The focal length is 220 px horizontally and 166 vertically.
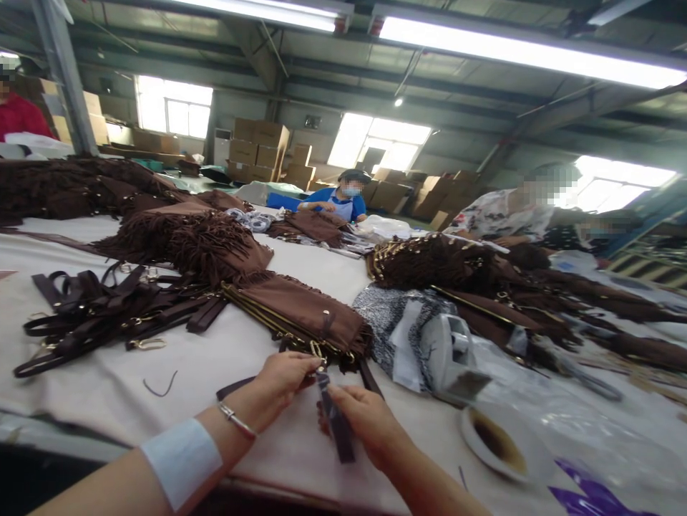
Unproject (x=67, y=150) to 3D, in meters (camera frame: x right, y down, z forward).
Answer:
(-1.751, -0.926, 1.076)

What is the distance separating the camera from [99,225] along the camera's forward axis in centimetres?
67.7

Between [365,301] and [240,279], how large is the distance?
1.258 feet

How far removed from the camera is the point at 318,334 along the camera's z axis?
43.8 centimetres

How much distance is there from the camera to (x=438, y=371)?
489 mm

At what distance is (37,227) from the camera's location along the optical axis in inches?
21.55

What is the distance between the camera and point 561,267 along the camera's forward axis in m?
1.93

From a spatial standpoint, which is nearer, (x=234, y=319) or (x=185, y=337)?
(x=185, y=337)

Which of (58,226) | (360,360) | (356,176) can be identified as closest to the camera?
(360,360)

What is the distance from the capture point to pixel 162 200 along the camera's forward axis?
91.8 cm

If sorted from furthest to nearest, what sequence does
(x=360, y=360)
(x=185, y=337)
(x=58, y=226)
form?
(x=58, y=226) > (x=360, y=360) > (x=185, y=337)

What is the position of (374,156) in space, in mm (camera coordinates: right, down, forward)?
(771, -3613, 6265)

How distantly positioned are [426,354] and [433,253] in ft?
1.48

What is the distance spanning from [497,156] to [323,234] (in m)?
8.44

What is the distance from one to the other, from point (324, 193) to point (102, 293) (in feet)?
5.42

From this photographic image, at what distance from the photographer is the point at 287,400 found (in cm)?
29.9

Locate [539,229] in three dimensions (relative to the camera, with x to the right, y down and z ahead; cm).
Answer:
(132.8, -26.8, 189.4)

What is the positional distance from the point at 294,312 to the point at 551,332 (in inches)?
33.51

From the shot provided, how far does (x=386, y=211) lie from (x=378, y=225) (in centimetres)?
648.6

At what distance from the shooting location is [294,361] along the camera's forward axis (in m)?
0.34

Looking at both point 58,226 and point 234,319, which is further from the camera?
point 58,226

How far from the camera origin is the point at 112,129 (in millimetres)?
5410
